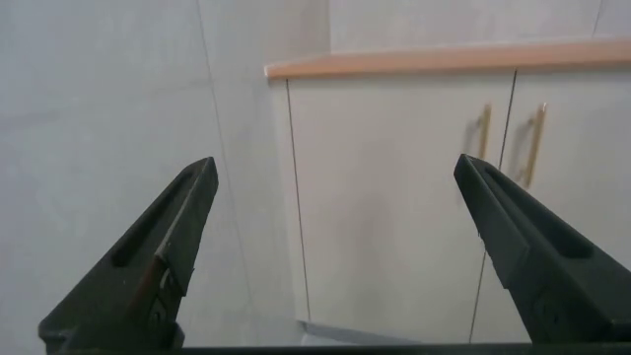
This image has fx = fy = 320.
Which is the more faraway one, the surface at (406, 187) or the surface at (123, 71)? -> It would be the surface at (406, 187).
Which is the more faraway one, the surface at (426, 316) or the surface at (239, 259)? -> It would be the surface at (426, 316).
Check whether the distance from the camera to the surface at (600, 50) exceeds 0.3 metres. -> Yes
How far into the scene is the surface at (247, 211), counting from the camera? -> About 0.584 metres.
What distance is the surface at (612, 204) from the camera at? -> It's 0.577 metres away.
